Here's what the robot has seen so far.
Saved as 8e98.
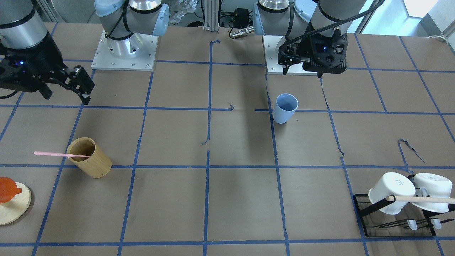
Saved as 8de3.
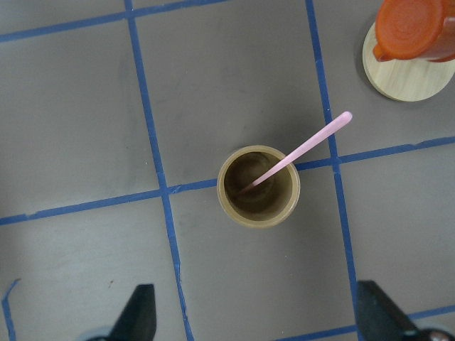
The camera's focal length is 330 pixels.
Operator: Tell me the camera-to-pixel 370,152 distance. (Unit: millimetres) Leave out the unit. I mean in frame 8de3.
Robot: 454
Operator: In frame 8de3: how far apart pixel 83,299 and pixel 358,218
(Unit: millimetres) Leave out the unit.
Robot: 399
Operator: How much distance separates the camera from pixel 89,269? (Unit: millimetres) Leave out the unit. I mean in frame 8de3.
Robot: 456
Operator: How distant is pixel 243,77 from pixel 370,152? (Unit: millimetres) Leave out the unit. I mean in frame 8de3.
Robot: 203
